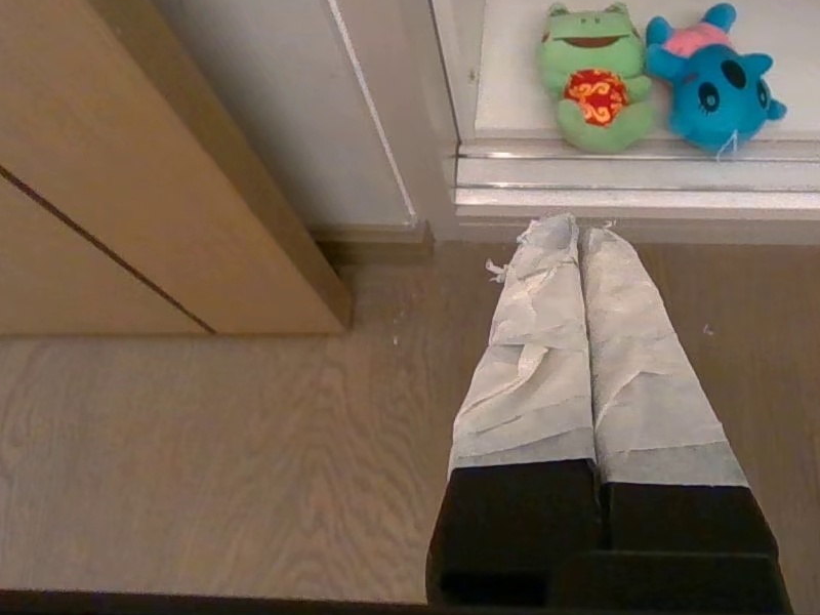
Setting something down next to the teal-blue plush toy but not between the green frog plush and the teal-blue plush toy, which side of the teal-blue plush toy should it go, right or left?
Right
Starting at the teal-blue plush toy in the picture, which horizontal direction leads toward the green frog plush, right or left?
Left
